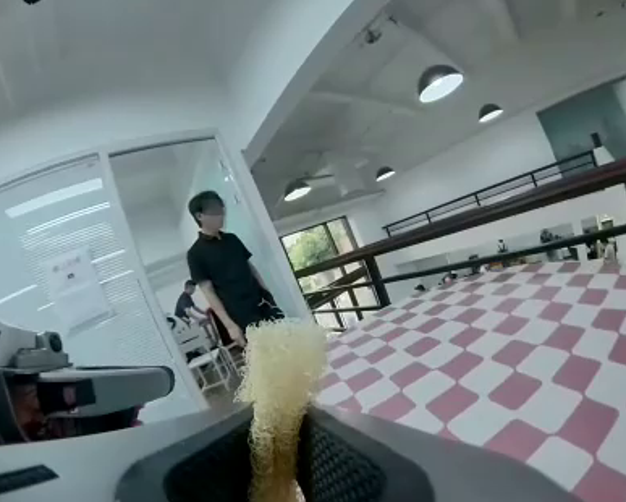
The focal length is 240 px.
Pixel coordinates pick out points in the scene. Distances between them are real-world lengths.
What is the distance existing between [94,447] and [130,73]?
8.894ft

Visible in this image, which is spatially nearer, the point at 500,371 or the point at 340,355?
the point at 500,371

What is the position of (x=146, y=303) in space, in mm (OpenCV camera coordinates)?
(-1056, 320, 1307)

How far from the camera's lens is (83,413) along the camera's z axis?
10.1cm

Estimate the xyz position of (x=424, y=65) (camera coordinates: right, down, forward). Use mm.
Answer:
(2077, -3369, 3774)

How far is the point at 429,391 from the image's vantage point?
0.410 m

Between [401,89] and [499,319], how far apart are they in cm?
522.9

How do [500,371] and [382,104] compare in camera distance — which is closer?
[500,371]

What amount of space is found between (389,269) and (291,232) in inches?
116.06

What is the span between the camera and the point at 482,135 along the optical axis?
5.040 meters

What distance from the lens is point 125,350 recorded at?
115.1 centimetres

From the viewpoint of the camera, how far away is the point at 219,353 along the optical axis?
2.540 m

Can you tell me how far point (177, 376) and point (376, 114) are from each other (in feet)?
18.333

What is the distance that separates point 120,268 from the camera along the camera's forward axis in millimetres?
1267

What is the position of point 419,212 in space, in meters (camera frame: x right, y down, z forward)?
(3.068, -1.116, 6.817)

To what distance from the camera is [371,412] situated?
1.371 feet

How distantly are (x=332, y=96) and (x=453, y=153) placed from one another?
3710mm

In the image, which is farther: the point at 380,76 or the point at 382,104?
the point at 382,104

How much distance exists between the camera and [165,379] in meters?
0.153

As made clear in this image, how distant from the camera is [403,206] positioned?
7.107 metres

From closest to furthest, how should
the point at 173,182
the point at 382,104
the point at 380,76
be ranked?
the point at 173,182
the point at 380,76
the point at 382,104

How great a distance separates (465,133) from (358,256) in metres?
5.565

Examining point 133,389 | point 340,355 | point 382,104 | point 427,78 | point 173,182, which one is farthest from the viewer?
point 382,104
